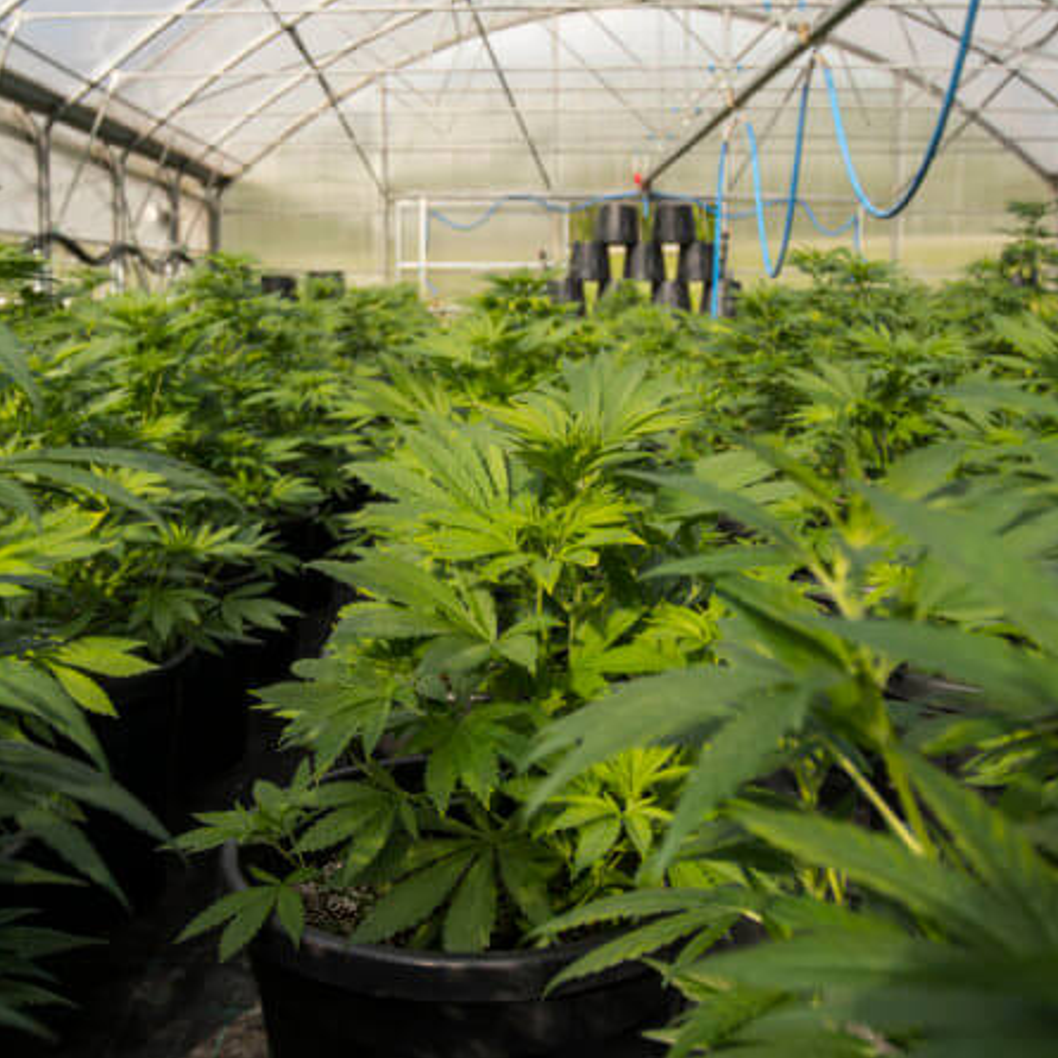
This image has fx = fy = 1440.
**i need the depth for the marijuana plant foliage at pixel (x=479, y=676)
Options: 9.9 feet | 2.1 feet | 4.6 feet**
4.6 feet

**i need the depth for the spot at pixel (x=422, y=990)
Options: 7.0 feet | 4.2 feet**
4.2 feet

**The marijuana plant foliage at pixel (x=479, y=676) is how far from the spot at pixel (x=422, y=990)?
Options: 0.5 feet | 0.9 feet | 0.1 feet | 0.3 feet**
0.9 feet

